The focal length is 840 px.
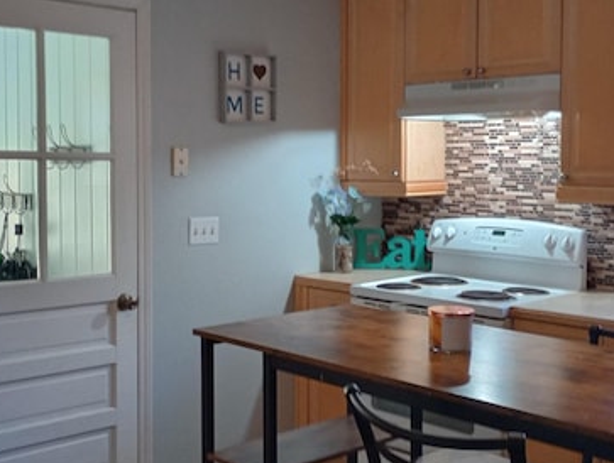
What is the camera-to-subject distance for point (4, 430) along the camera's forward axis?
2.97m

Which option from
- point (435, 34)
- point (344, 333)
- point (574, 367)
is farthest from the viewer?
point (435, 34)

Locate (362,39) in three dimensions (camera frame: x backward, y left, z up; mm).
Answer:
(-3981, -265, 914)

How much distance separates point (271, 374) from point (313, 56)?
6.89 ft

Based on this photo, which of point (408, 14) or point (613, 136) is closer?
point (613, 136)

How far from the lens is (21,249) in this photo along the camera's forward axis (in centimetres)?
299

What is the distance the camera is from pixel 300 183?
12.9 feet

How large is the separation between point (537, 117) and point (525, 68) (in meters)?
0.35

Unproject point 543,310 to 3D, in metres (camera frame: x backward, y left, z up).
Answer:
(-3.06, -0.85, -0.28)

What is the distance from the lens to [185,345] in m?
3.51

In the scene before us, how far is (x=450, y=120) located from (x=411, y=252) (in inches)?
26.7

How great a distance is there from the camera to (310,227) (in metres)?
4.00

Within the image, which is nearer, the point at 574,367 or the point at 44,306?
the point at 574,367

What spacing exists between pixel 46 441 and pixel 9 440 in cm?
15

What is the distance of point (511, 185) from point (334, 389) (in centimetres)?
123

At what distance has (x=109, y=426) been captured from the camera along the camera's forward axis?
3259 mm

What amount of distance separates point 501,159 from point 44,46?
2.09 metres

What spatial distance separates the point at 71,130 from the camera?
3087 millimetres

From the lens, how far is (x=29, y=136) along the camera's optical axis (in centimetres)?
298

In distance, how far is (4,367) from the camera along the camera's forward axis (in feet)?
9.71

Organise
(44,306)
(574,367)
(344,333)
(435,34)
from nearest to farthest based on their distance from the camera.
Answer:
(574,367) → (344,333) → (44,306) → (435,34)

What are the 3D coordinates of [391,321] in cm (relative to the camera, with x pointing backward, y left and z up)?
(-258, -26, -27)
